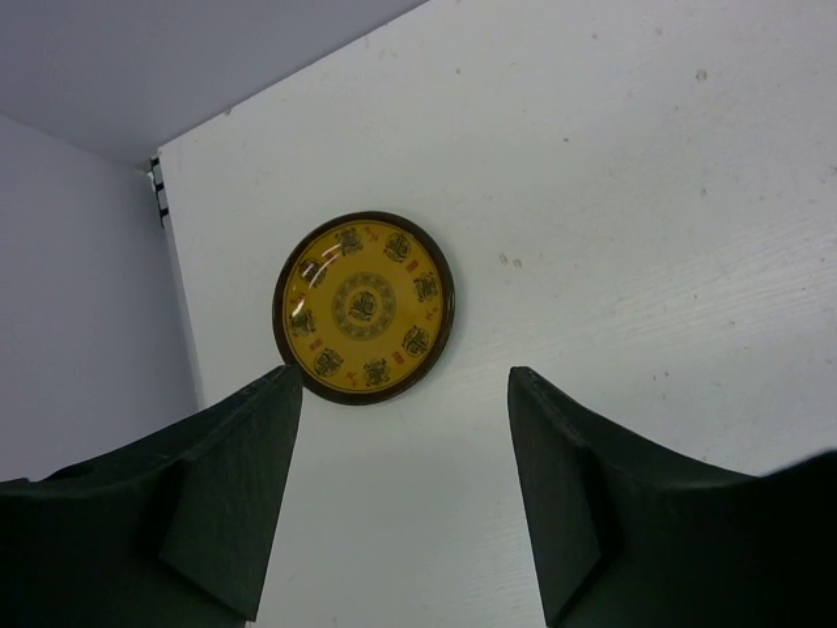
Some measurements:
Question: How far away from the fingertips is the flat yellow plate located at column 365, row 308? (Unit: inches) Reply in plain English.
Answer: The fingertips are 10.2 inches from the flat yellow plate located at column 365, row 308.

